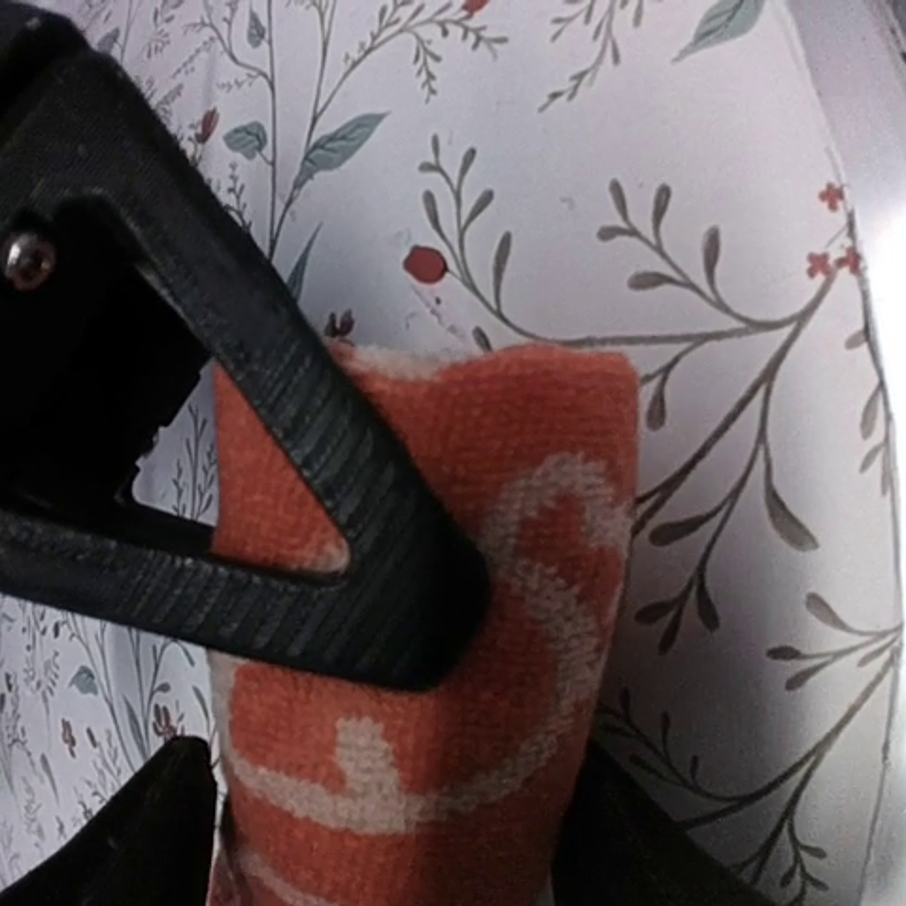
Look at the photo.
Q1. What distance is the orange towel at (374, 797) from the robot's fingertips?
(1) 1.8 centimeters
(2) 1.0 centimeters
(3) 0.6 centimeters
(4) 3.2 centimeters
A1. 4

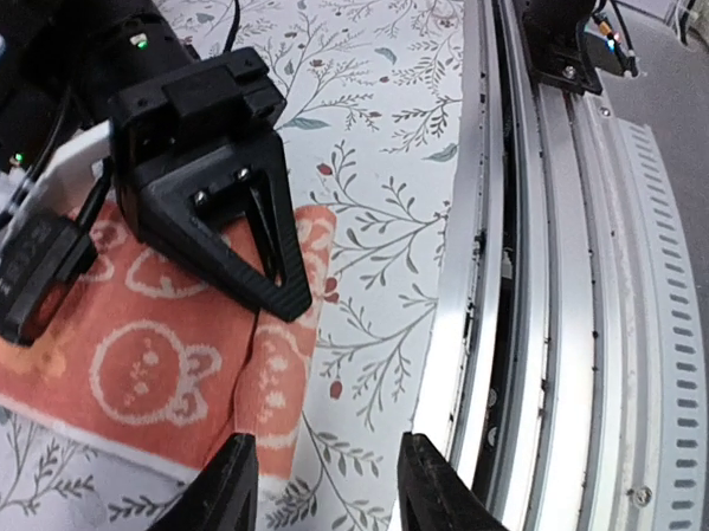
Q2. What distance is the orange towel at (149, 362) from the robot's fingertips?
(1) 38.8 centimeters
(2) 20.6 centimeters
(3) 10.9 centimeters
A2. 3

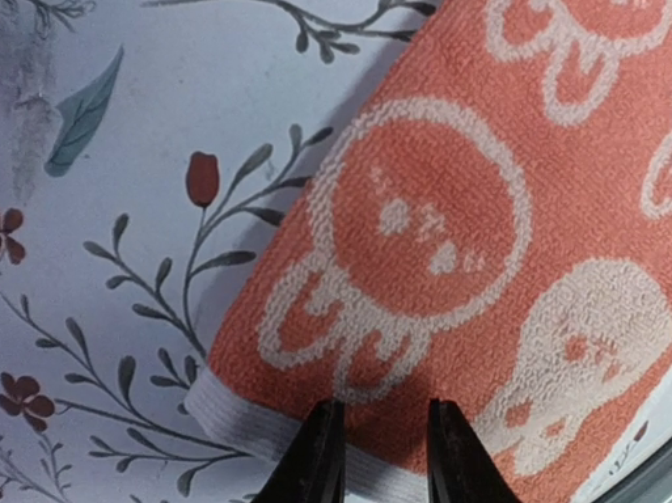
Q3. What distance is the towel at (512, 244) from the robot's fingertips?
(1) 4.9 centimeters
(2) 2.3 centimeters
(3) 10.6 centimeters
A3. 1

